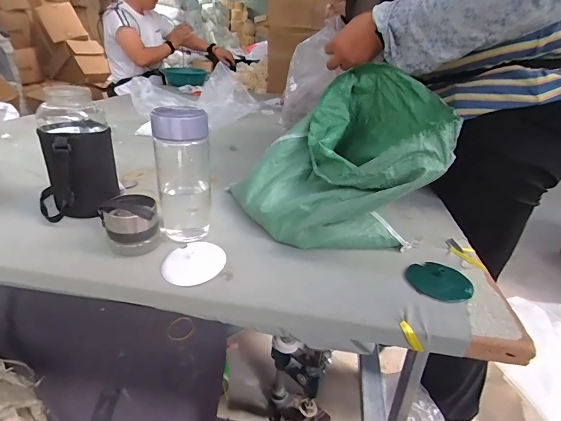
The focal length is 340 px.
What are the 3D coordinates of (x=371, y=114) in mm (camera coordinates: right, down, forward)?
(149, -155, 560)

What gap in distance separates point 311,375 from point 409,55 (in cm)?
70.6

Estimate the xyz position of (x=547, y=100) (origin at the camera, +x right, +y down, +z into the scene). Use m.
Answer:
(0.420, -0.173, 0.544)

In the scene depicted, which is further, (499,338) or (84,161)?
(84,161)

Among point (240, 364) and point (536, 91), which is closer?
point (536, 91)

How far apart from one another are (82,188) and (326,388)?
2.953ft

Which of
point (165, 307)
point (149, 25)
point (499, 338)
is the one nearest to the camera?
point (499, 338)

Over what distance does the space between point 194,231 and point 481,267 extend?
40.8 centimetres

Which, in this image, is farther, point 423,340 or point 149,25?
point 149,25

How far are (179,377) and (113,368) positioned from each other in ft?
0.337

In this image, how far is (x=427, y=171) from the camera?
0.382 meters

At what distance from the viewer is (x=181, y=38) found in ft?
5.769

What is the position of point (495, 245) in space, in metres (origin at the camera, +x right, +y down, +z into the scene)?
(0.475, 0.077, 0.760)

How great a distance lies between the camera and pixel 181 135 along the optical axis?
421 mm

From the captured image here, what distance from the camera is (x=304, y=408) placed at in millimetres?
890

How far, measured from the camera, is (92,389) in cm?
47.0

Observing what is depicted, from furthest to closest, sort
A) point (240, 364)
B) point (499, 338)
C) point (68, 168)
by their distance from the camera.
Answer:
point (240, 364) > point (68, 168) > point (499, 338)

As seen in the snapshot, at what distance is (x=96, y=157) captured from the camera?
1.665 ft

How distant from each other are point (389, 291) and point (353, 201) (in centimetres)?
11.3

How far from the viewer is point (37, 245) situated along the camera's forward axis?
445mm

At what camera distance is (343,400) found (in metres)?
1.009

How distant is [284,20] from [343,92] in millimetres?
1243

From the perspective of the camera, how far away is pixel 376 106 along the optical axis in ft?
1.798
